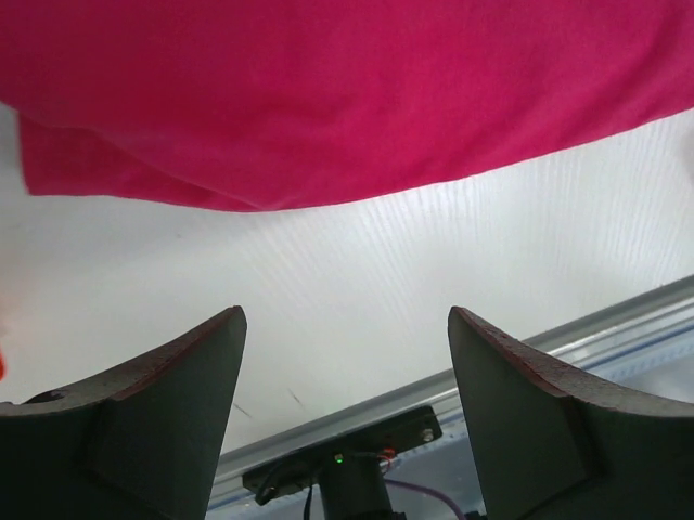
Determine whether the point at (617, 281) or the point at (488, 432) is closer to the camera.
The point at (488, 432).
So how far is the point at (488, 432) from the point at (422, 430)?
352 mm.
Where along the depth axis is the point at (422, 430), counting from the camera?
434 mm.
